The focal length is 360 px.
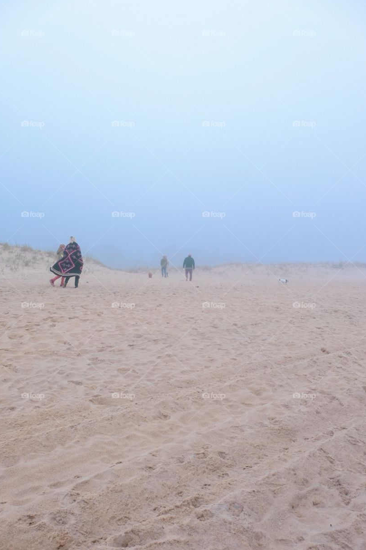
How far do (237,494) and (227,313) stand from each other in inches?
298

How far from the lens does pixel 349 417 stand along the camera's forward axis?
187 inches

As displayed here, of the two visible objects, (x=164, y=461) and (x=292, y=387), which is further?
(x=292, y=387)

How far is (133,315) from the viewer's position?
9.40 metres

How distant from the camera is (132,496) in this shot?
294 centimetres

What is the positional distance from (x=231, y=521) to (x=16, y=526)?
1559 mm

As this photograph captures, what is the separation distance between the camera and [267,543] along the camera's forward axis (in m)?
2.61

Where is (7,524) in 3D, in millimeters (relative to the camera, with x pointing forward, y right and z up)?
(2524, -1232, -1746)

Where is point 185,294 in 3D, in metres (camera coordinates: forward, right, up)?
(14.34, 0.09, -0.77)

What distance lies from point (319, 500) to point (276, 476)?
0.40 metres

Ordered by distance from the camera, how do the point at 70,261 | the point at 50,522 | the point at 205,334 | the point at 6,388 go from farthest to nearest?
1. the point at 70,261
2. the point at 205,334
3. the point at 6,388
4. the point at 50,522

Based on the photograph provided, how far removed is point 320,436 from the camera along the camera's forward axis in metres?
4.19

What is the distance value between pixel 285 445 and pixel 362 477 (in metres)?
0.77

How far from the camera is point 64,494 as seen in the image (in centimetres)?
290

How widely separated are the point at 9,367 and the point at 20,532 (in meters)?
3.34

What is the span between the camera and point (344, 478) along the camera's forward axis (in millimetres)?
3442

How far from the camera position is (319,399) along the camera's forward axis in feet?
17.0

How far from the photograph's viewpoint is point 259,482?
324cm

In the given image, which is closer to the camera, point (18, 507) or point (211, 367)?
point (18, 507)

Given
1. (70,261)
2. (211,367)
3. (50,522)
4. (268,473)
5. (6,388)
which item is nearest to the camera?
(50,522)

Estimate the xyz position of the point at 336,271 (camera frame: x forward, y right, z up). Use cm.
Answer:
(3651, 1536, 34)

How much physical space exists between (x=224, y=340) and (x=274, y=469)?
14.6 ft

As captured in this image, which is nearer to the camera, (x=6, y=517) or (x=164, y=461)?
(x=6, y=517)
